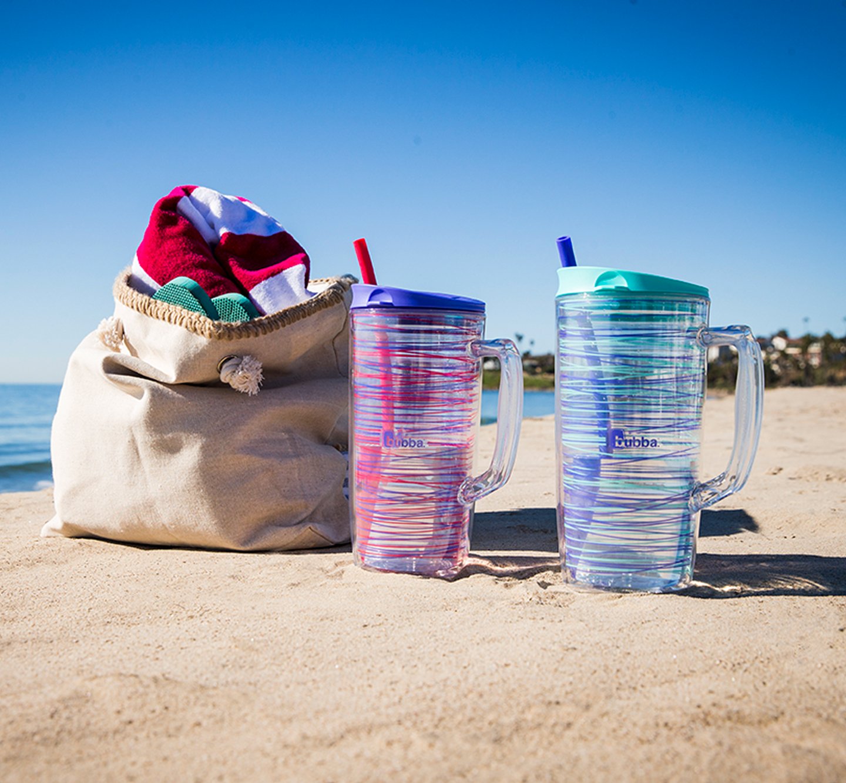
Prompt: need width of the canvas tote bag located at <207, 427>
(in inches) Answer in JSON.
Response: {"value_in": 11.0}

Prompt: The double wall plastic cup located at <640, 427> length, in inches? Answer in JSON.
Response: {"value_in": 9.5}

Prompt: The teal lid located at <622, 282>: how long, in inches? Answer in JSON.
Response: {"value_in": 4.4}

